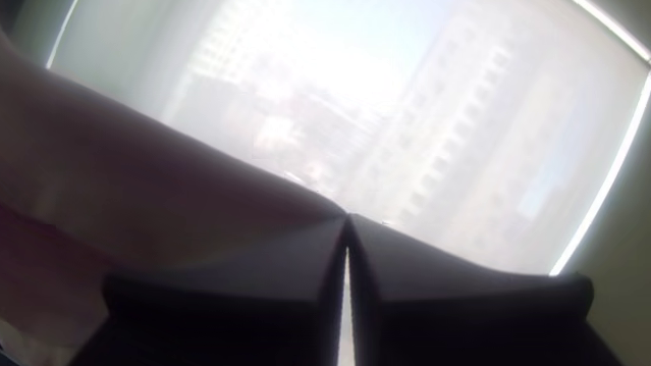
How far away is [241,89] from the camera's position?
2.908ft

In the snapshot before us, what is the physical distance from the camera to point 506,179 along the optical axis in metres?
0.773

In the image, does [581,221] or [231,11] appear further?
[231,11]

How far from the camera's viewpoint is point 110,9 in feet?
3.167

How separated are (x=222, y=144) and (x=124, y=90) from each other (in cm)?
42.2

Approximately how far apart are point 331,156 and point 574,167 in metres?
0.628

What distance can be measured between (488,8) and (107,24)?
1.225m

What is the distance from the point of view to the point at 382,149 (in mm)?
828

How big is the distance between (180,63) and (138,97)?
0.193 meters

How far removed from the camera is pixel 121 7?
953mm

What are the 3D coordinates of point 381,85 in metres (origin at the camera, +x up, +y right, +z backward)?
(0.233, 0.133, -0.807)

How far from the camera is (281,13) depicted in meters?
0.836

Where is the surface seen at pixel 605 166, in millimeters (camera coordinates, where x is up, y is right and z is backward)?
(13, 733, -707)

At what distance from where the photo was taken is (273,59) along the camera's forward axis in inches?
33.72

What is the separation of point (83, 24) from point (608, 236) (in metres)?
1.840

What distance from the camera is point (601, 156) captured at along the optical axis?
0.706 metres

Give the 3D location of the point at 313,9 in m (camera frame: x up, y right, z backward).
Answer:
(0.439, -0.036, -0.817)

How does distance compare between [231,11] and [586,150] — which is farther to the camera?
[231,11]

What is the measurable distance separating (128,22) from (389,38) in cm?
85.8

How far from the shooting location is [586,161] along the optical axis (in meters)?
0.719
